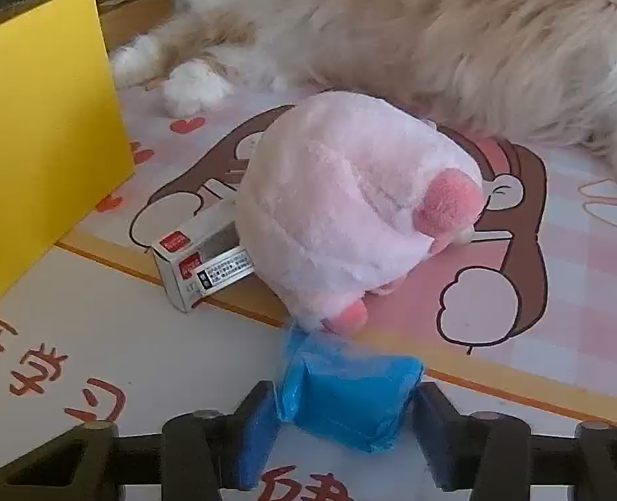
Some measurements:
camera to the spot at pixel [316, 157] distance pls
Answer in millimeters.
148 mm
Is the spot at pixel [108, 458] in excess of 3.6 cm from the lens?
yep
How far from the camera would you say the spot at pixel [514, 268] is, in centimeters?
21.0 cm
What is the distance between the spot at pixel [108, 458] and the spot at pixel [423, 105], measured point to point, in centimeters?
28.6 cm
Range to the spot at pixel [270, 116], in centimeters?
33.2 cm
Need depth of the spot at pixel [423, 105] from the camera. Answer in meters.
0.307 m
